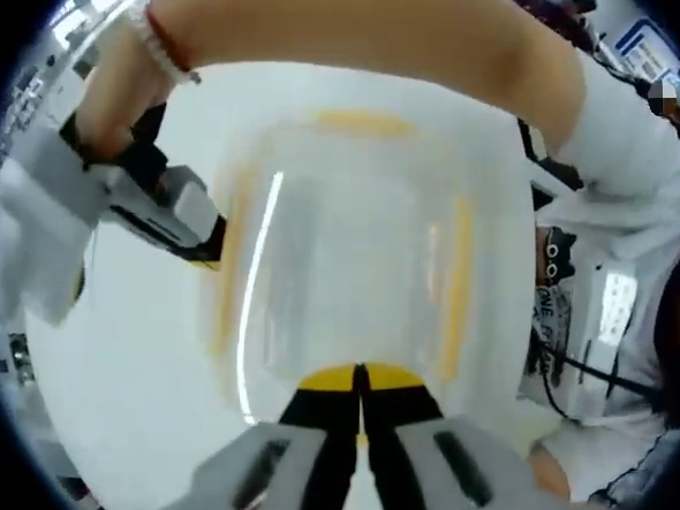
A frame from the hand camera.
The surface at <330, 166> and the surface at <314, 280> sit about 108 mm from each other.
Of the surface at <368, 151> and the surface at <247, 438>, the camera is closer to the surface at <247, 438>.
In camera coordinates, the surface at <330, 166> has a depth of 222 mm.
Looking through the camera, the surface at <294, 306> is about 207 mm away.
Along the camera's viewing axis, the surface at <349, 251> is 212 mm out.
